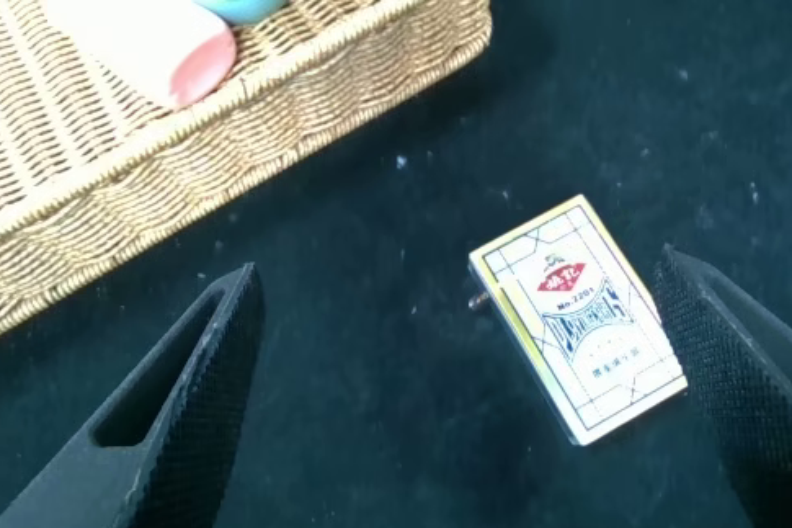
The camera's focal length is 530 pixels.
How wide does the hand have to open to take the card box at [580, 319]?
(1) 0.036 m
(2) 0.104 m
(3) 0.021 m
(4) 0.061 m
(4)
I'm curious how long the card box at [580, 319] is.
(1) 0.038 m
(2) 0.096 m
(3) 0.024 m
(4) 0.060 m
(2)
